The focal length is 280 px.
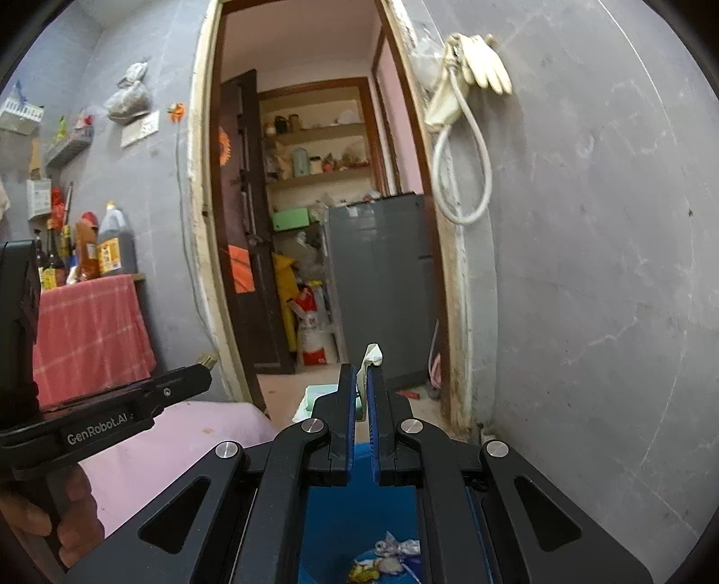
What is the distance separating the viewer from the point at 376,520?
356 millimetres

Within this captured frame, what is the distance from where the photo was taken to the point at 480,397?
0.832 m

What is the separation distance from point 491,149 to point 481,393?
0.760 meters

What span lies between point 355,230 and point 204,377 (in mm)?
977

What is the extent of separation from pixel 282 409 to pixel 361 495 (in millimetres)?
983

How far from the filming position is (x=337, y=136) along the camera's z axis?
1899 mm

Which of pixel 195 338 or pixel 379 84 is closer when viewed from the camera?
pixel 195 338

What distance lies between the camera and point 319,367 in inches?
65.06

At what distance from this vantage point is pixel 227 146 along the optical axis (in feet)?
4.468

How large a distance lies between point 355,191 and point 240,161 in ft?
2.945

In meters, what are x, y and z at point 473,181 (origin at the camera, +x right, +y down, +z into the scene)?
(0.340, -0.344, 0.697)

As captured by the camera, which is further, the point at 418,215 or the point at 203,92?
the point at 418,215

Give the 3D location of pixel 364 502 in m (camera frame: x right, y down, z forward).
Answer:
(0.012, 0.312, 0.343)

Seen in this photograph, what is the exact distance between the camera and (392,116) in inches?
58.42

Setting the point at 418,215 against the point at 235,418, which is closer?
the point at 235,418

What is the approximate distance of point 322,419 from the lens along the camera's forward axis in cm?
8.1

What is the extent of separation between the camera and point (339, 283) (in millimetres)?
1100
